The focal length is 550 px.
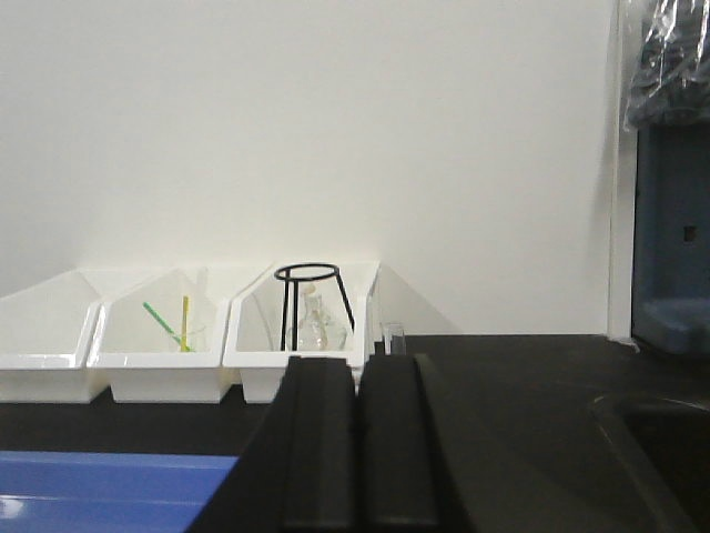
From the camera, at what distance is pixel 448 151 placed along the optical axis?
741mm

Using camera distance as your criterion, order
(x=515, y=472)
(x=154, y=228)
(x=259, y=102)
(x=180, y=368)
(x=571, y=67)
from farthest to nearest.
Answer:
(x=154, y=228) → (x=259, y=102) → (x=571, y=67) → (x=180, y=368) → (x=515, y=472)

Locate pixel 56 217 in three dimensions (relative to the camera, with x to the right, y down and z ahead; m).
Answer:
(-0.446, -0.049, 0.836)

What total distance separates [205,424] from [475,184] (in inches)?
17.81

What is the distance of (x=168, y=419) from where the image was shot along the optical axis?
1.959ft

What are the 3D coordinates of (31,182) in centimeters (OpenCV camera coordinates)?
(-47.8, -10.0, 82.9)

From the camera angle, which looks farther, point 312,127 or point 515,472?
point 312,127

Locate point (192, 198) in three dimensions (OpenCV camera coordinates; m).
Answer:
(-0.232, -0.074, 0.802)

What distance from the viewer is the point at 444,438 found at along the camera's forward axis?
8.4 centimetres

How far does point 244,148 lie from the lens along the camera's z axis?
77.7 cm

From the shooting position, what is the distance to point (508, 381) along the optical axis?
0.633 meters

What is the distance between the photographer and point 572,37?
69.4 cm

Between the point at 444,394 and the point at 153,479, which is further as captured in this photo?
the point at 153,479

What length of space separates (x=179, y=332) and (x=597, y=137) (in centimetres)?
62.8

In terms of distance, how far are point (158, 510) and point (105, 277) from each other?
1.573 ft

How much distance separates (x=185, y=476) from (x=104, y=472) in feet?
0.231

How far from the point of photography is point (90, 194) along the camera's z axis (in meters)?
0.822

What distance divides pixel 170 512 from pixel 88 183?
0.546 metres

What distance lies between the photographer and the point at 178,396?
0.627m

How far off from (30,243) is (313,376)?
0.891 m

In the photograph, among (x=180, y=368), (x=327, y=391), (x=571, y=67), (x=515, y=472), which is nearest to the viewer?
(x=515, y=472)

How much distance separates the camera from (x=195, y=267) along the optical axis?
818 millimetres

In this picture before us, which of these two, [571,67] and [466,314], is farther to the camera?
[466,314]
